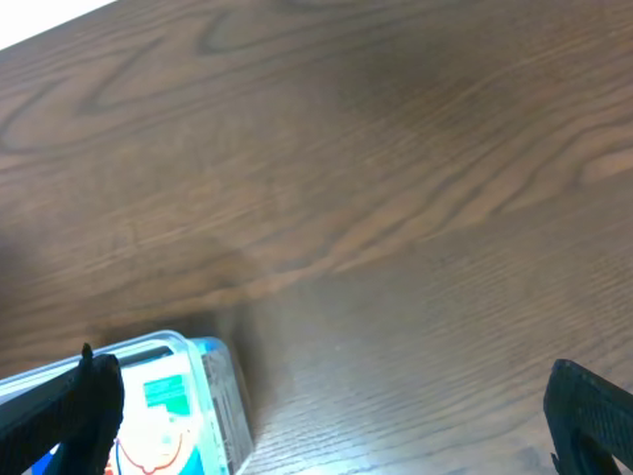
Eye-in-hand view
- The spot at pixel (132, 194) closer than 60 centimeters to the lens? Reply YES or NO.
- YES.
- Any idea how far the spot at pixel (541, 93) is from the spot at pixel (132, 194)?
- 38.5 centimeters.
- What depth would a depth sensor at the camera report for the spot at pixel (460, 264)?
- 35.4 centimeters.
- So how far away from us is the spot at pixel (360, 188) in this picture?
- 37.8 centimeters.
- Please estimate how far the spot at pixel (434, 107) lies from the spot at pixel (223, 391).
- 29.8 centimeters.
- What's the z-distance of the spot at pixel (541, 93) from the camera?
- 36.1 centimeters.
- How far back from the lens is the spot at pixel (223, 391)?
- 33.7 centimeters.
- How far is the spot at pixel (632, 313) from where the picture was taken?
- 32.5 centimeters.
